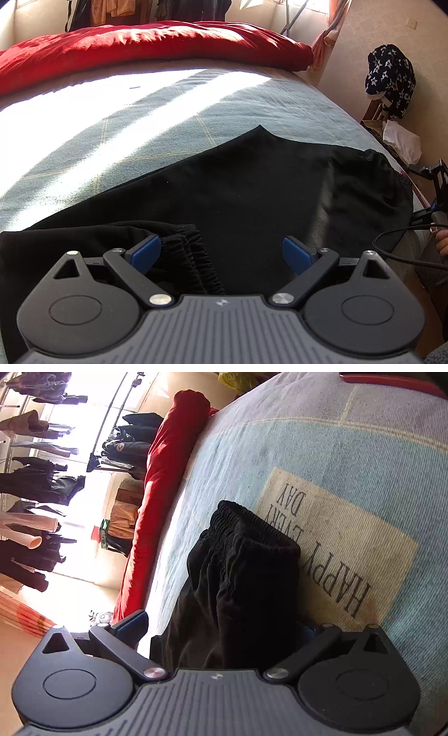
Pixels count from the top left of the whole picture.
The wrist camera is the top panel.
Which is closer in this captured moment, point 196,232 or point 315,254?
point 315,254

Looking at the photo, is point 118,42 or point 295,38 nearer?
point 118,42

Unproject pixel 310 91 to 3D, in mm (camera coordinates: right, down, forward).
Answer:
(323, -358, 652)

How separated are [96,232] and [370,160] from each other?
45.1 centimetres

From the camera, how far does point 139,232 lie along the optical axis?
0.163 meters

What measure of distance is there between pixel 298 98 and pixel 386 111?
911 mm

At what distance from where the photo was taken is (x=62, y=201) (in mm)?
188

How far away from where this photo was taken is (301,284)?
0.214ft

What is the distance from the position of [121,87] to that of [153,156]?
0.890 ft

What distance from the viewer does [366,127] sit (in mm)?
914

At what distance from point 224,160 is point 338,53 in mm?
1879

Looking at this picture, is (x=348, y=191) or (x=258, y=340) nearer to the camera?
(x=258, y=340)

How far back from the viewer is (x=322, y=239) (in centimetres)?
21.8

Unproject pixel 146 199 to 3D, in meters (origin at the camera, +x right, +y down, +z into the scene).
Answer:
(-0.076, 0.010, 0.204)

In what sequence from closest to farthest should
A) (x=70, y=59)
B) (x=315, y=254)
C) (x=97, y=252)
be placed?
(x=315, y=254) → (x=97, y=252) → (x=70, y=59)

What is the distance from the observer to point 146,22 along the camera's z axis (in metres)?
1.232

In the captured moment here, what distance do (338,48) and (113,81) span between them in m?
1.840

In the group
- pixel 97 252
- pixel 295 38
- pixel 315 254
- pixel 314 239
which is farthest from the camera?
pixel 295 38

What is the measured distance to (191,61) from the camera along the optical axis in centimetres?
58.1

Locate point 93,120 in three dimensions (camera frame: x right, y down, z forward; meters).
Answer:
(-0.222, -0.120, 0.299)

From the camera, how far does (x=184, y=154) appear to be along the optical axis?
272 millimetres

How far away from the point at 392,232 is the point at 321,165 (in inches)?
6.58

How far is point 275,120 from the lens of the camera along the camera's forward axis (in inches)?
15.54
